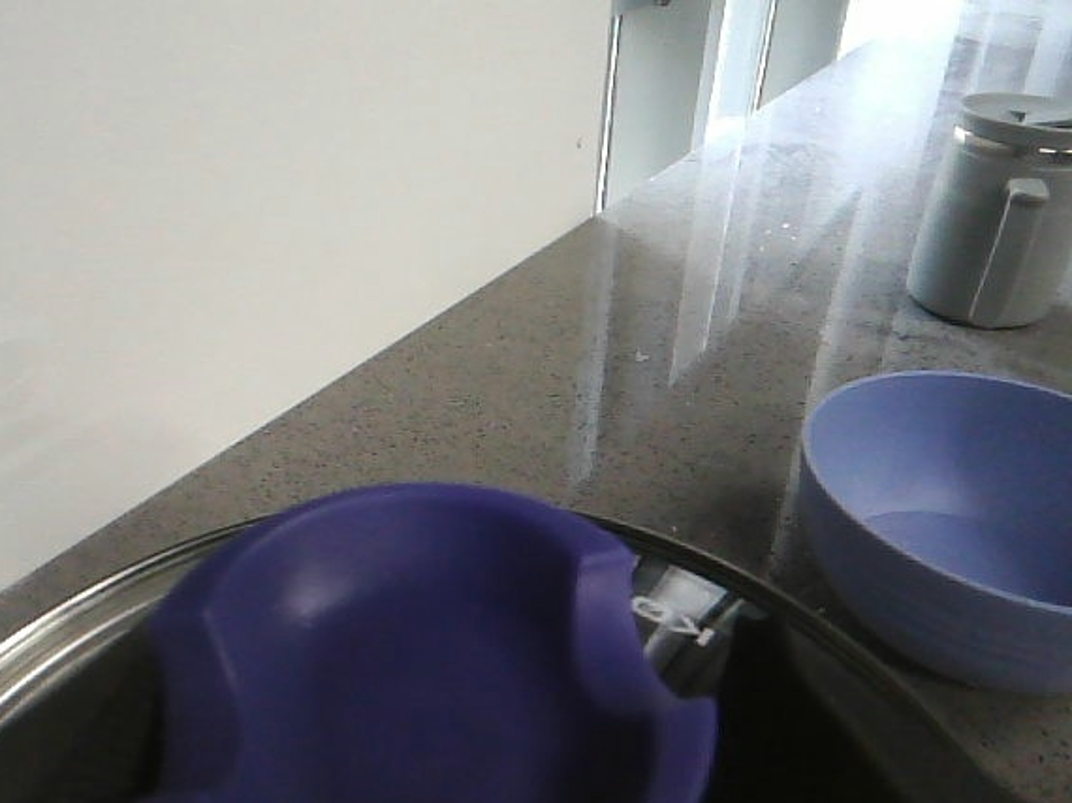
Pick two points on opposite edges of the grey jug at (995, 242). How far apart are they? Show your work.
Real size ~ 14.4 cm
Endpoints: (974, 326), (1034, 94)
Size in the image = sqrt((1034 - 974)**2 + (326 - 94)**2) = 240 px
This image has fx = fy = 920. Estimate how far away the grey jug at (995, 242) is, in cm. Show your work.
Distance = focal length * real size / size in the image = 920 * 14.4 / 240 = 55.2 cm
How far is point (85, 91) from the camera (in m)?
0.33
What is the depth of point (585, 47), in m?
0.64
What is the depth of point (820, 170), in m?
0.83
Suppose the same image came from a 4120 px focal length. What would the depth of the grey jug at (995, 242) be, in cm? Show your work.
Distance = focal length * real size / size in the image = 4120 * 14.4 / 240 = 247.2 cm
